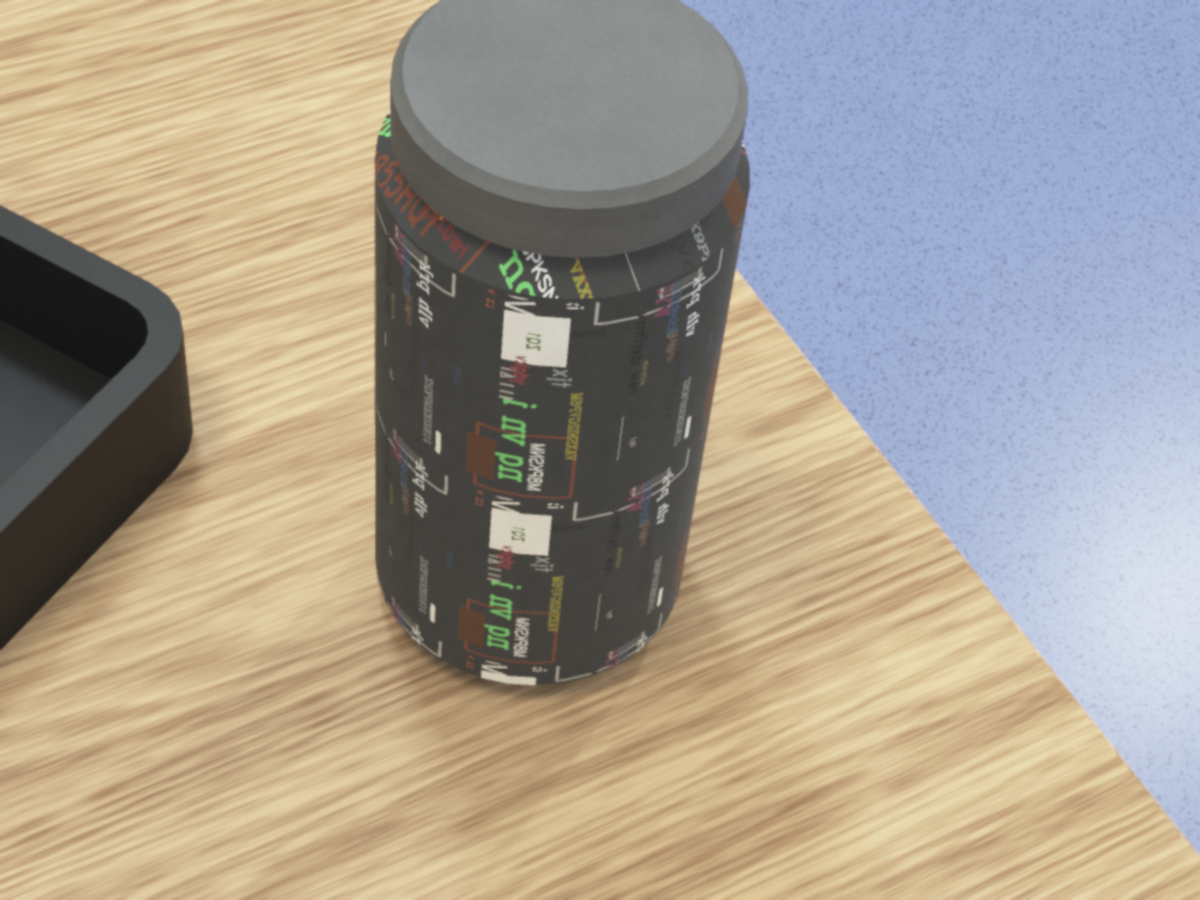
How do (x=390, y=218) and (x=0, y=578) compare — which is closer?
(x=390, y=218)

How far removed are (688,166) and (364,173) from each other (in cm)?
20.9

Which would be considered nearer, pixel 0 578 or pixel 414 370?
pixel 414 370

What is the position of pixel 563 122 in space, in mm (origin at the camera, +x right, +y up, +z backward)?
(-6, 54, -368)

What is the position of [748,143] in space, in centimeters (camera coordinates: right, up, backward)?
(9.9, 20.4, -149.7)

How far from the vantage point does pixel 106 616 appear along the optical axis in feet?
1.536

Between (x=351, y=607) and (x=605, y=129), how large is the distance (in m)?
0.147

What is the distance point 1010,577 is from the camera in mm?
1280

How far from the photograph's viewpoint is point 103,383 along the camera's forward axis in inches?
19.87

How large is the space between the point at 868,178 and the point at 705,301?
111.7 centimetres

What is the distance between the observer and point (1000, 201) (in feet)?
4.854

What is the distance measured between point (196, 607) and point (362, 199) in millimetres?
127

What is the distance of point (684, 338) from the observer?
39.1 centimetres

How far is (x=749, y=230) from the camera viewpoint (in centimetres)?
144.4

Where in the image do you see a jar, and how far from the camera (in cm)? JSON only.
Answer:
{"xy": [549, 322], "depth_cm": 37.5}

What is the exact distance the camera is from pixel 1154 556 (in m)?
1.298

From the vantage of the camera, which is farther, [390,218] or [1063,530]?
[1063,530]

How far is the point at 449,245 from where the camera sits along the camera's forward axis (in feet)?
1.225
